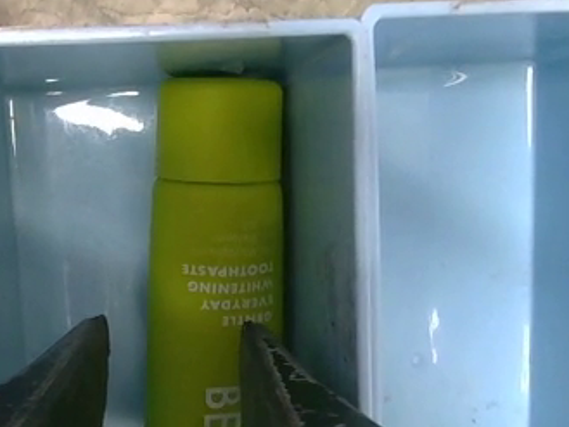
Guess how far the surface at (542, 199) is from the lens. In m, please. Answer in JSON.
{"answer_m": 0.193}
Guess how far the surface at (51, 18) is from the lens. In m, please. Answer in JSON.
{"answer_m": 0.165}
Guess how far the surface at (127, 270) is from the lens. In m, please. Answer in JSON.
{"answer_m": 0.170}
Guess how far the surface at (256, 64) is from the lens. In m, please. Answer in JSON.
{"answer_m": 0.137}
